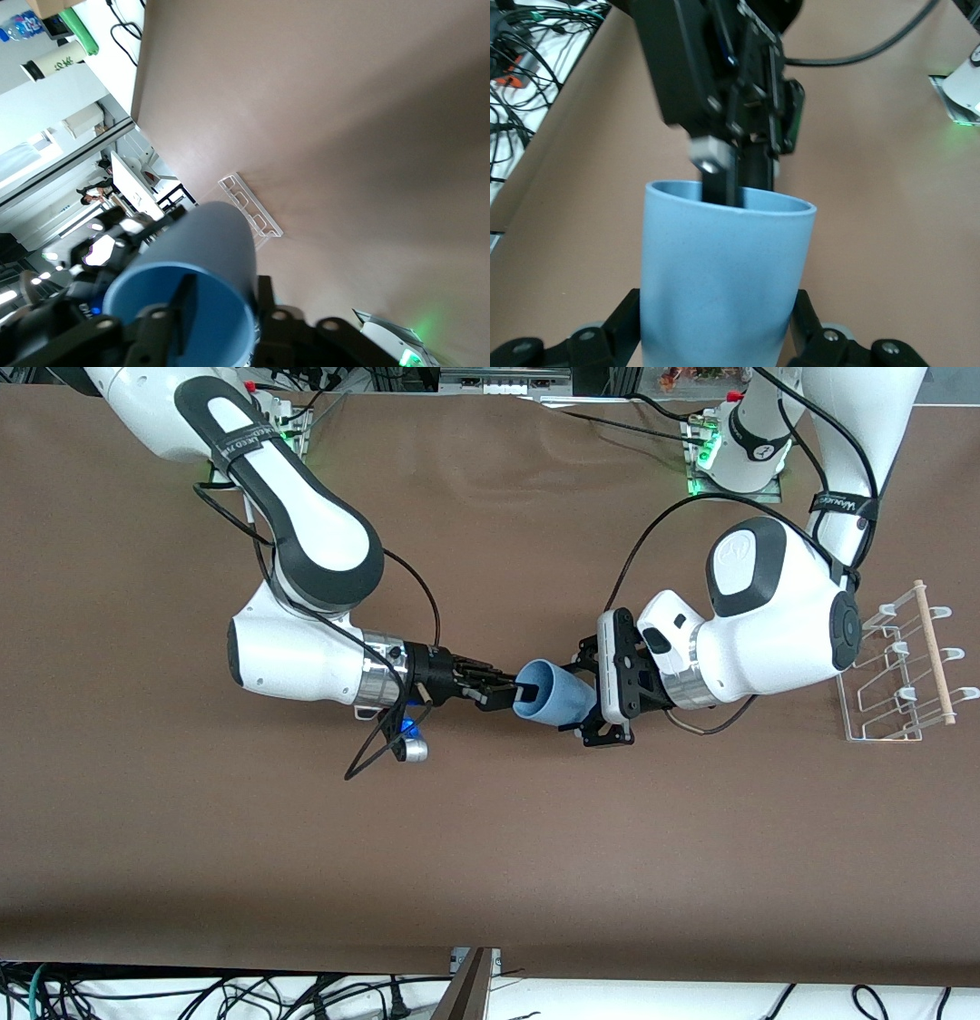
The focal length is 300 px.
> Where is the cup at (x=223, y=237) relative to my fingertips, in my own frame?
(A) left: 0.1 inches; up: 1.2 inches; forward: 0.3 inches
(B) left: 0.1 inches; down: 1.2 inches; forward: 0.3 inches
(A) left: 0.1 inches; up: 1.2 inches; forward: 0.3 inches
